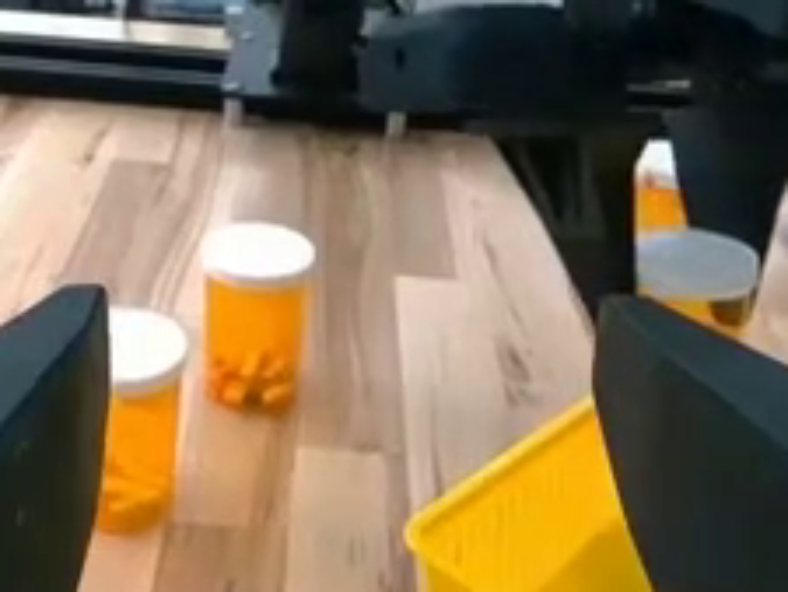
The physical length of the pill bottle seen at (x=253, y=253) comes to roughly 7 cm.
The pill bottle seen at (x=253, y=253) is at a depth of 45 cm.
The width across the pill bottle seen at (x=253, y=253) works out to 4 cm.
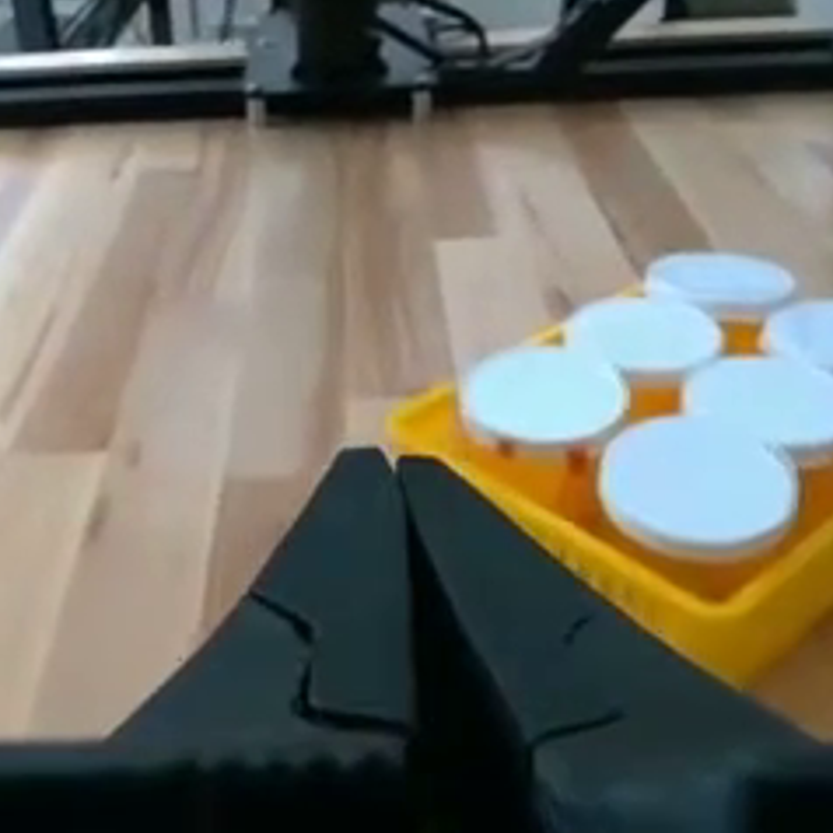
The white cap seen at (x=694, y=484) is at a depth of 27 cm.
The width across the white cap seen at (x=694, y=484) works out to 5 cm.
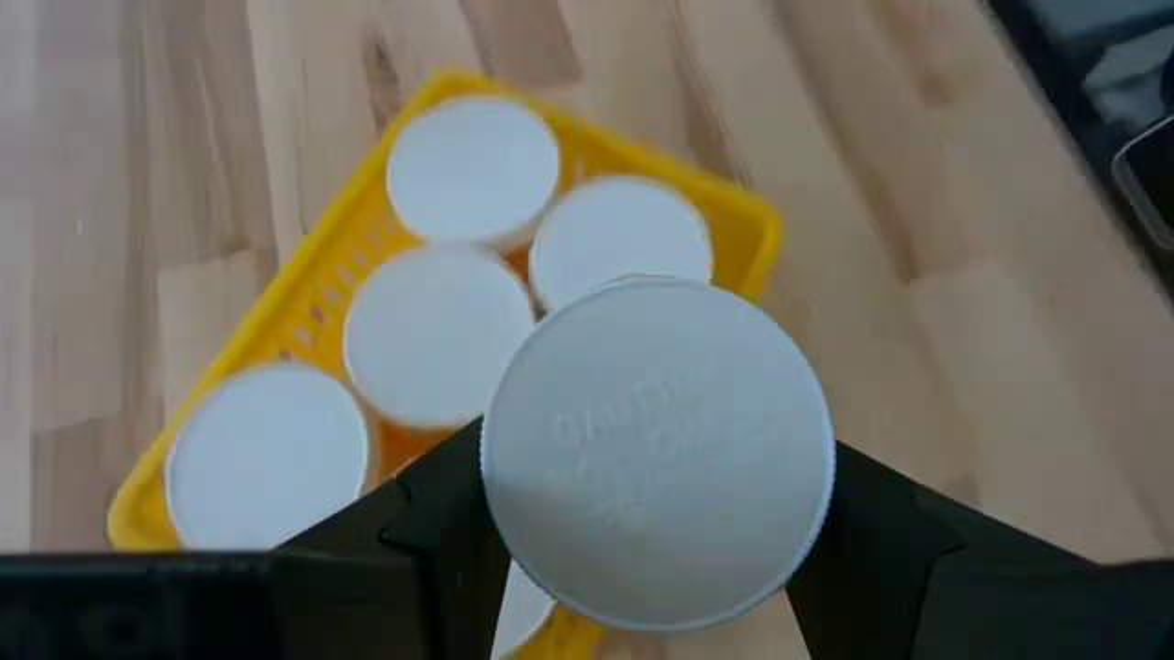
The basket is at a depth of 15 cm.
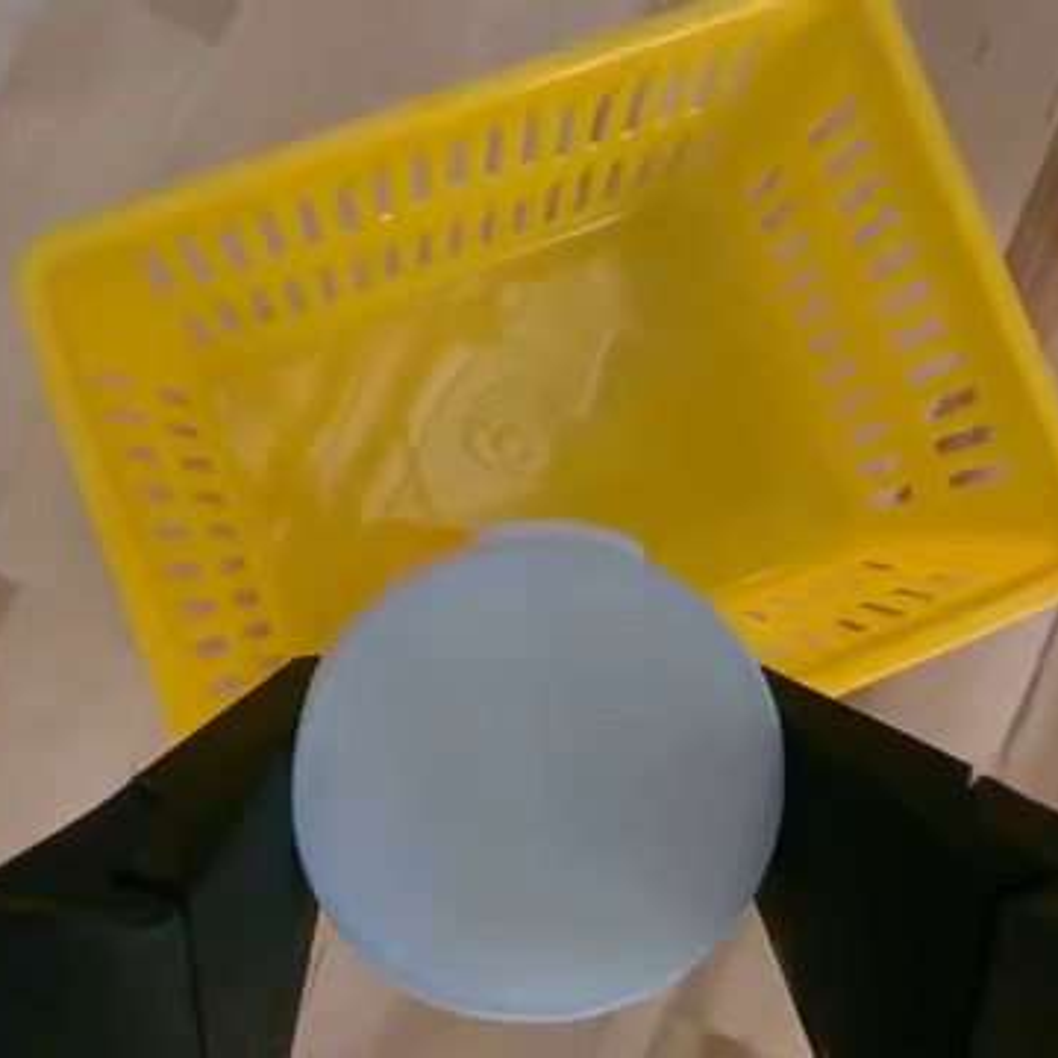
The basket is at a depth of 21 cm.
